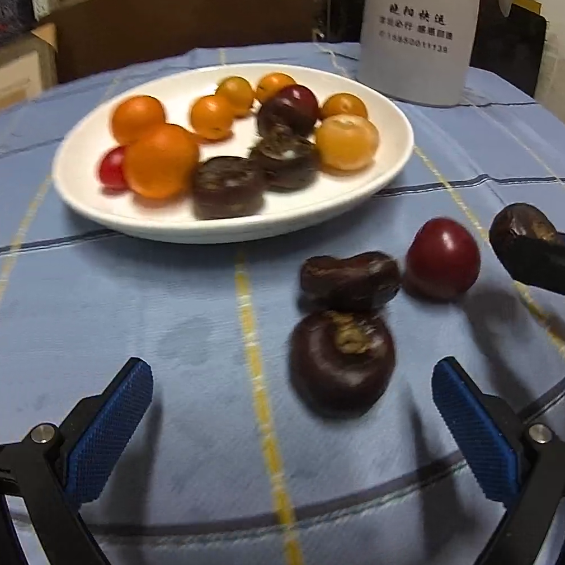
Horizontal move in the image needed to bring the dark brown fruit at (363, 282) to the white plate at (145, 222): left.
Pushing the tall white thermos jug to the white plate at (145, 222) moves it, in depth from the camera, closer
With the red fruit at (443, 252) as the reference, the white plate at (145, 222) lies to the left in the picture.
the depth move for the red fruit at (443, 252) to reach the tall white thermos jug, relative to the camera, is farther
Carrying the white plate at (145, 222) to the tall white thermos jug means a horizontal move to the right in the frame.
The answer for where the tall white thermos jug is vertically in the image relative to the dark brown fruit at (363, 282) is up.
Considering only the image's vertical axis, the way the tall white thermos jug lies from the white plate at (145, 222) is up.
